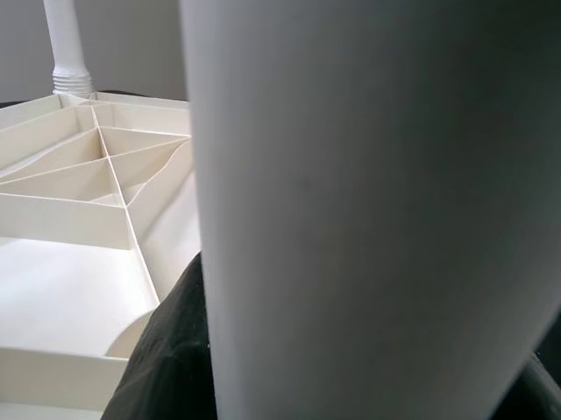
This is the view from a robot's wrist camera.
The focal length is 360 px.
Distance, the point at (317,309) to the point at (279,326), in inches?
Around 0.3 in.

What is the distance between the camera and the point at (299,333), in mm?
The depth is 62 mm.

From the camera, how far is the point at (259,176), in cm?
5.5 cm or so.

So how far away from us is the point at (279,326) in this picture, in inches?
Depth: 2.5 in.

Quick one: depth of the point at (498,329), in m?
Roughly 0.062 m from the viewpoint.

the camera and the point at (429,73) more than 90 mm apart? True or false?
False

